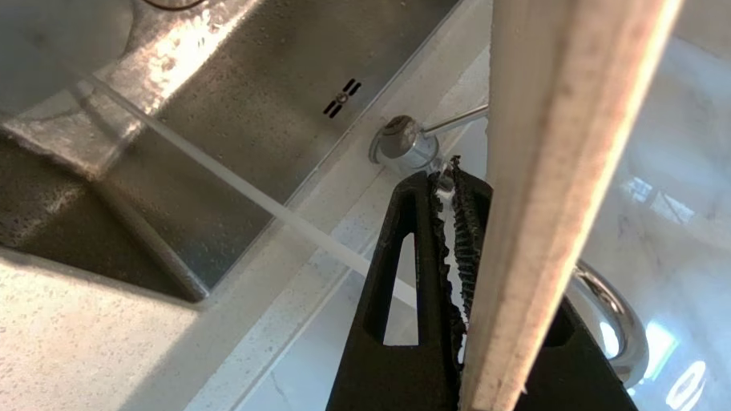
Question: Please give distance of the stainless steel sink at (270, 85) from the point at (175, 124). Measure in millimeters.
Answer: 110mm.

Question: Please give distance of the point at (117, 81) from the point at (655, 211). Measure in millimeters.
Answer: 577mm.

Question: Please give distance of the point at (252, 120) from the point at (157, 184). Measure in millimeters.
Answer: 119mm.

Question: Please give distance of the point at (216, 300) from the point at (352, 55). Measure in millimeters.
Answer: 288mm.

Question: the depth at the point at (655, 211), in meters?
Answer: 0.543m.

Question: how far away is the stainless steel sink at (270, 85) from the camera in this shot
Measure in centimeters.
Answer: 56.5cm.

